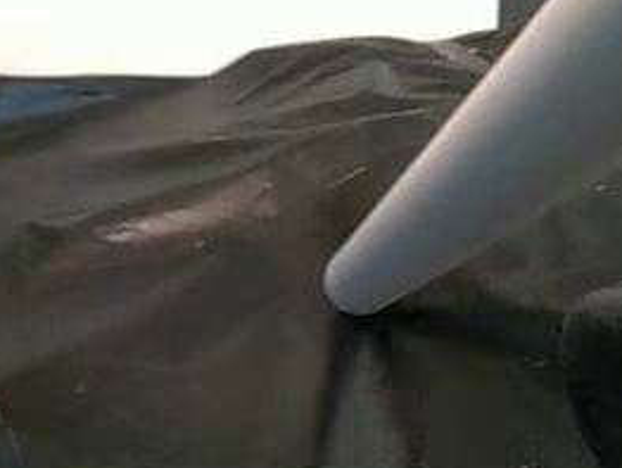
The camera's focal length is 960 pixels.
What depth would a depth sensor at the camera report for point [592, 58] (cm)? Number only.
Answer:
12.1
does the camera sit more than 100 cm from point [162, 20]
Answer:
No
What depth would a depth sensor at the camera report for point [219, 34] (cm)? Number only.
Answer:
56.3
